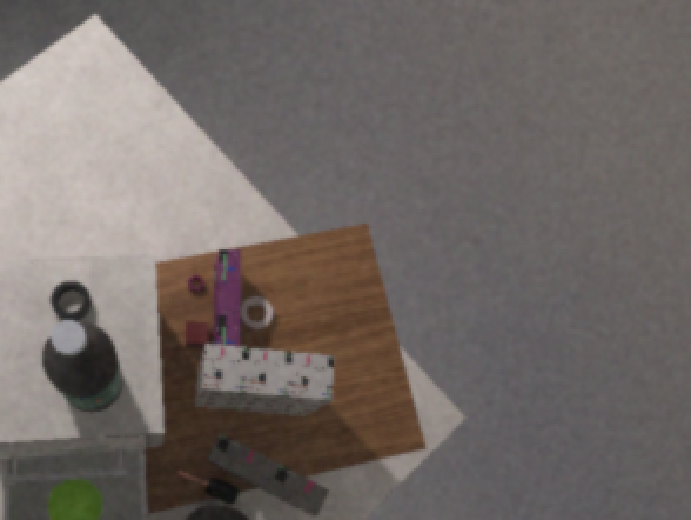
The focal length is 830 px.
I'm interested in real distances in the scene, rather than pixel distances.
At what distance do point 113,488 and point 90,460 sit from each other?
0.06 m

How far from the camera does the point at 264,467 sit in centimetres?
124.4

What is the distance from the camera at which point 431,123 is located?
223.1 centimetres

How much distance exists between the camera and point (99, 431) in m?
0.99

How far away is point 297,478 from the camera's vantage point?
125.0 centimetres

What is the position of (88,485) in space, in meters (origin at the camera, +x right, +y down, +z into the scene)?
(-0.374, 0.326, 1.143)

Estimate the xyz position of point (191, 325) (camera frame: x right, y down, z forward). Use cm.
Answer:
(-24.6, 10.5, 128.5)

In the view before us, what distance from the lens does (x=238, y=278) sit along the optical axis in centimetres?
126.1

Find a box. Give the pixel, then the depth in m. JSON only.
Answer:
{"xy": [226, 297], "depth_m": 1.249}

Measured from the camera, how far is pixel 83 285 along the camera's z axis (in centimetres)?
101.3

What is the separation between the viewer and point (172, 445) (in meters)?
1.26

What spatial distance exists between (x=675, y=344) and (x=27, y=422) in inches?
68.66

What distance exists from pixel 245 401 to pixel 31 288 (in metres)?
0.35

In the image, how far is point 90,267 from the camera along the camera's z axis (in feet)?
3.42
